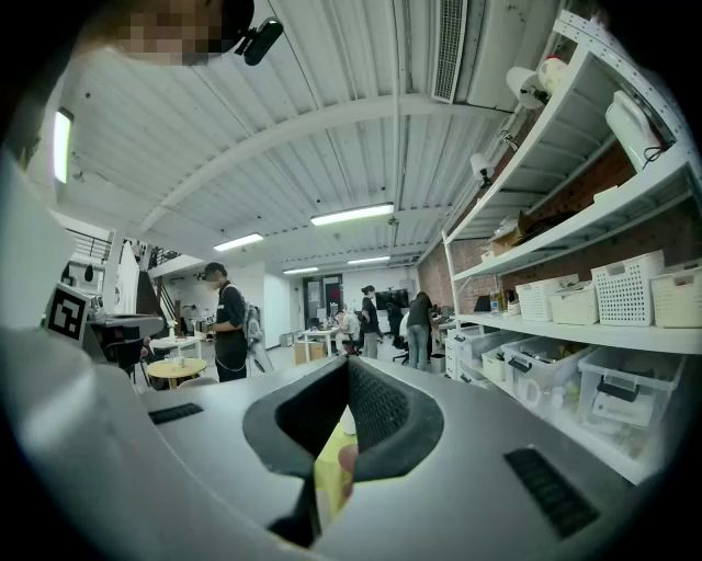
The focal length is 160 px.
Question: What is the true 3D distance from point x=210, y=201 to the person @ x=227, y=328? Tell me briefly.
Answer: Roughly 2.11 m in a straight line.

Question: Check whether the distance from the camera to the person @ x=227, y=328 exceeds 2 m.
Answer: no

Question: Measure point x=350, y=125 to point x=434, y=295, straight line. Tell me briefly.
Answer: approx 4.22 m

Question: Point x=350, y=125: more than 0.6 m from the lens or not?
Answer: yes

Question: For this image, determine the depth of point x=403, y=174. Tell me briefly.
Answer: Roughly 2.01 m from the viewpoint.

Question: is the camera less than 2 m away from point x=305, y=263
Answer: no

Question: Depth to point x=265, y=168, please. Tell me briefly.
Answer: 1.68 m.

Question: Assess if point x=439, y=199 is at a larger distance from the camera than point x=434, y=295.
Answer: no

